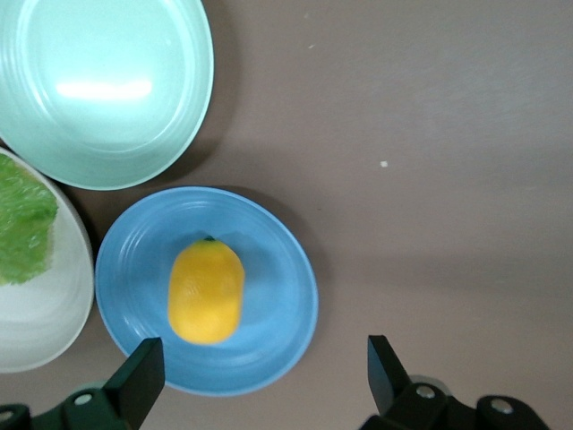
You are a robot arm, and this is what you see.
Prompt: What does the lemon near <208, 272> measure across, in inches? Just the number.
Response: 2.2

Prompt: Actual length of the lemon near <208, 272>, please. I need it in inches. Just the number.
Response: 3.3

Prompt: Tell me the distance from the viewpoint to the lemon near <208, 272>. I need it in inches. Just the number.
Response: 10.4

